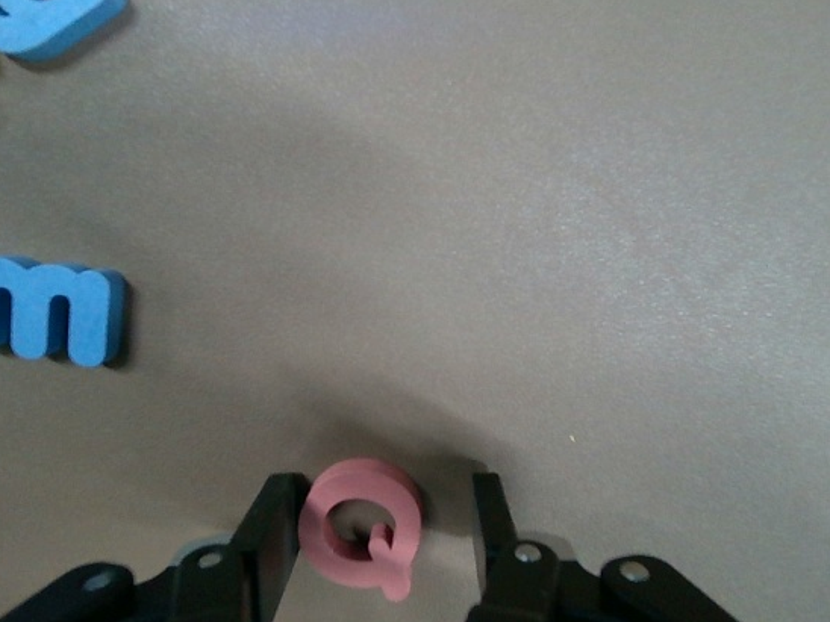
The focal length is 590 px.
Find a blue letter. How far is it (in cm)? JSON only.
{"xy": [14, 300], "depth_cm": 14.0}
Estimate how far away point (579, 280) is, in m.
0.15
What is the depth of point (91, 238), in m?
0.15
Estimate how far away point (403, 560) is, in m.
0.15
